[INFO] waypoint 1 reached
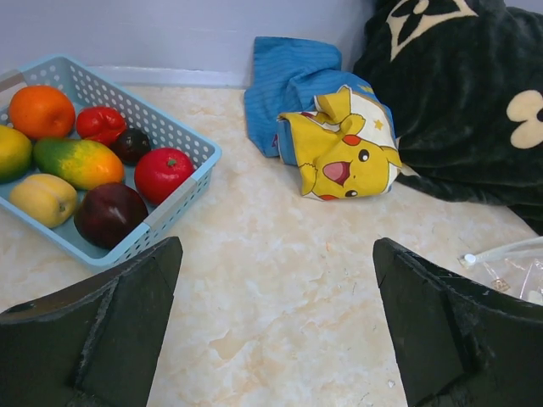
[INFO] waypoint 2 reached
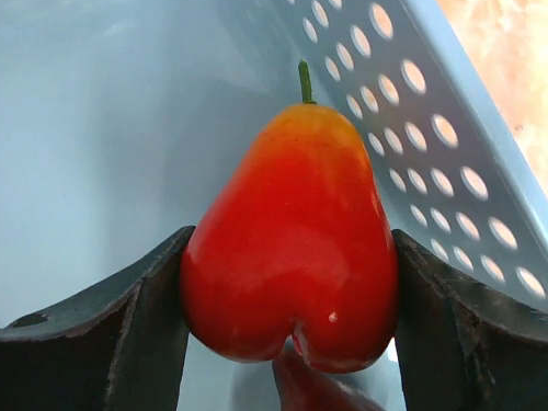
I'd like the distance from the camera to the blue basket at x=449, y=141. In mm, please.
101
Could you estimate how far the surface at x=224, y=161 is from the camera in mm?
163
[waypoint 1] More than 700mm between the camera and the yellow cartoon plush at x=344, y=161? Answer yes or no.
No
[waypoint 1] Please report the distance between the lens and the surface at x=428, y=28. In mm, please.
498
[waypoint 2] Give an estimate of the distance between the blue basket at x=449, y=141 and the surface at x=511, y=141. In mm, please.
16
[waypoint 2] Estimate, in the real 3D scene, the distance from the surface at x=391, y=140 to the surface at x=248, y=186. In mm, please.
49
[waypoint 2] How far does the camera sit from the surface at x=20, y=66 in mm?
156
